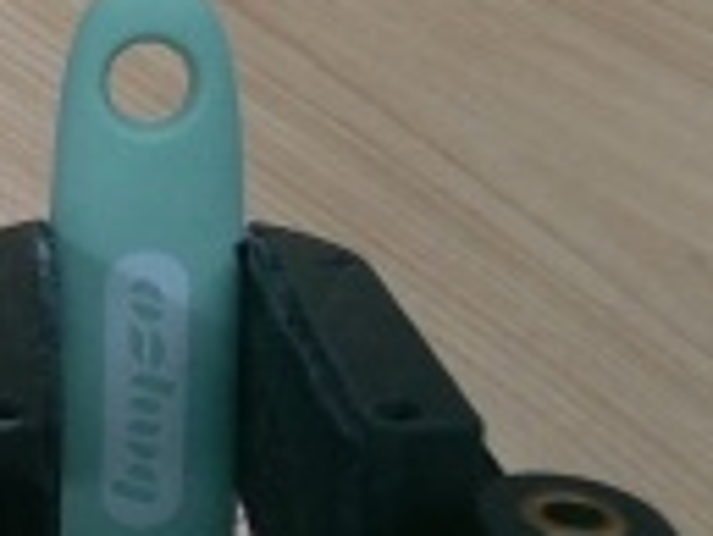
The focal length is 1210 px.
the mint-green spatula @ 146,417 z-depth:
10.1 centimeters
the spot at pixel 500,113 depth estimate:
26.3 centimeters
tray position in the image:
Not found
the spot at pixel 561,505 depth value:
7.7 centimeters
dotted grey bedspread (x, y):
No dotted grey bedspread in view
